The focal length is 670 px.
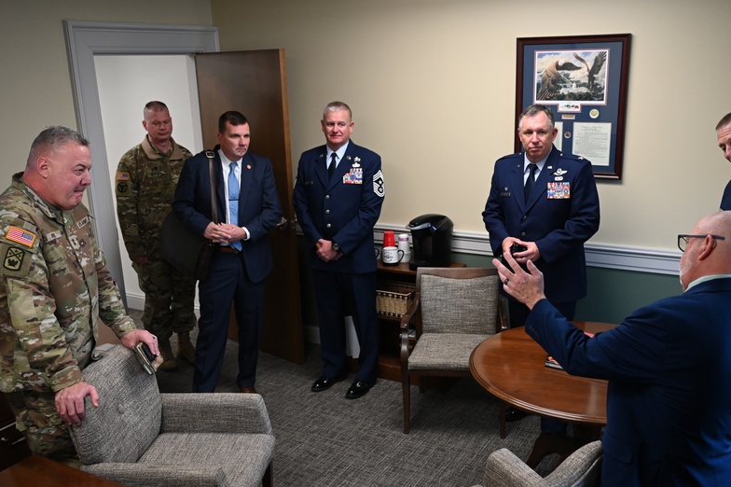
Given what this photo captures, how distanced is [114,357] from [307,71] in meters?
2.75

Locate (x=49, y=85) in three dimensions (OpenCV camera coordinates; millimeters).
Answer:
(-1743, -872, 3816)

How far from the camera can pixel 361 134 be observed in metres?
4.54

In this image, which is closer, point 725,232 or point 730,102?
point 725,232

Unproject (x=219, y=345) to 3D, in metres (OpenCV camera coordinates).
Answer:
(-0.83, 0.59, 3.87)

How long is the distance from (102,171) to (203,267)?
0.95m

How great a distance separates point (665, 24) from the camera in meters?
3.48

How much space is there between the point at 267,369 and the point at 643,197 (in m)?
2.60

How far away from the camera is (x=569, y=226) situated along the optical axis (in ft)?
11.2

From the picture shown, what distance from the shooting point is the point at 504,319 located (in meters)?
3.70

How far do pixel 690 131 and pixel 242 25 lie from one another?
10.1 feet

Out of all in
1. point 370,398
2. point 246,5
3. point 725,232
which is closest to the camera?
point 725,232

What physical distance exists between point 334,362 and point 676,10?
2.77 meters

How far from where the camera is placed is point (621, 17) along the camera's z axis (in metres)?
3.57

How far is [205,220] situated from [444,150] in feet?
5.03

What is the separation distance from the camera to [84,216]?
2.64 meters

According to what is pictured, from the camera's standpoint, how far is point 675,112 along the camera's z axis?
3.52 m

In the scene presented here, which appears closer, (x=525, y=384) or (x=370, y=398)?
(x=525, y=384)

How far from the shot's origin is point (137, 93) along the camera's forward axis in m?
5.49

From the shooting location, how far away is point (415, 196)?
4.41 meters

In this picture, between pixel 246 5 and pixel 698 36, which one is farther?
pixel 246 5

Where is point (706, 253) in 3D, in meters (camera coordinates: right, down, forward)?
(0.88, 0.03, 1.71)

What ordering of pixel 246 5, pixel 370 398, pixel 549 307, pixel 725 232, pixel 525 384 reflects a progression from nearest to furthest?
pixel 725 232 < pixel 549 307 < pixel 525 384 < pixel 370 398 < pixel 246 5
